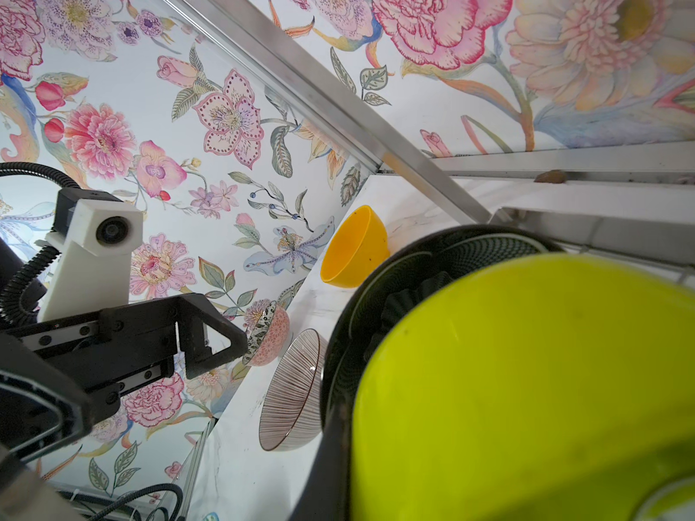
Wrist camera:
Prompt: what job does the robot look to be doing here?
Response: Probably sorting or stacking bowls

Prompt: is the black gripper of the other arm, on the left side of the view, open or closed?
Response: I can't tell for sure, since its jaws are only seen from the side.

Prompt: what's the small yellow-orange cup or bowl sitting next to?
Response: A dark green patterned bowl

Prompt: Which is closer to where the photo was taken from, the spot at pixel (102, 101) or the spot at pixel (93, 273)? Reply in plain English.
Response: The nearer one is the spot at pixel (93, 273).

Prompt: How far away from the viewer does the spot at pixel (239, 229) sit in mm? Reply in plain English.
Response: Estimated at 685 mm.

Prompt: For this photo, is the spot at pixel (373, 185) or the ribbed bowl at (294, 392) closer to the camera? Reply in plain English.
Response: That's the ribbed bowl at (294, 392).

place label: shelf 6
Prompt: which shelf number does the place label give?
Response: The label says shelf 6.

